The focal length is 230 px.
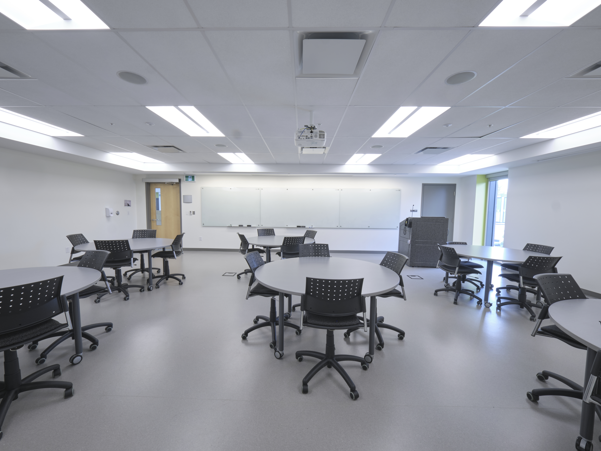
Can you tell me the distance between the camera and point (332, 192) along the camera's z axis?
8.03 m

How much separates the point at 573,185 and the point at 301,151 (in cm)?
548

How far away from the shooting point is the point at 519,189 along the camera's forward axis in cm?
579

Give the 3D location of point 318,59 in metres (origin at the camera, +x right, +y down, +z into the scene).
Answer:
(0.16, -1.51, 2.14)

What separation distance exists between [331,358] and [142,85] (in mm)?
3550

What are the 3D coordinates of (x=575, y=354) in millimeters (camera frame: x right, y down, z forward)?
(3049, 1430, 2593)

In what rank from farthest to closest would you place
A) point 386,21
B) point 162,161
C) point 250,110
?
point 162,161
point 250,110
point 386,21

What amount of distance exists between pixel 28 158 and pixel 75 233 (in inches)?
74.9

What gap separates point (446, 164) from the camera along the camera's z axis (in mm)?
7124

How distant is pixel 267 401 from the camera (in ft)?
6.28

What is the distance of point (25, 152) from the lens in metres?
4.83

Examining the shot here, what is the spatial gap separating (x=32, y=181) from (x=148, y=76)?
4867 millimetres

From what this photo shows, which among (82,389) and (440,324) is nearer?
(82,389)

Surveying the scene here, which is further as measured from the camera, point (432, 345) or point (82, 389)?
point (432, 345)

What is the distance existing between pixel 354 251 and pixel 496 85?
243 inches

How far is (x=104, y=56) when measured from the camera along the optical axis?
2162mm

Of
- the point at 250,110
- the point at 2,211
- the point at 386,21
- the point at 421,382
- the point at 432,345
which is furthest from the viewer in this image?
the point at 2,211

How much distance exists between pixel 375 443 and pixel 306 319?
927 mm

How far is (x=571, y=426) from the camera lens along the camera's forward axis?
5.69 ft

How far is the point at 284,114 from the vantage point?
3386 mm

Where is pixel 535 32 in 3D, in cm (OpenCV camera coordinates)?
(181, -148, 180)

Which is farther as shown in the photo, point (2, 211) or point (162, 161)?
point (162, 161)

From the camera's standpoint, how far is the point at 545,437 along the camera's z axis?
1.64 metres
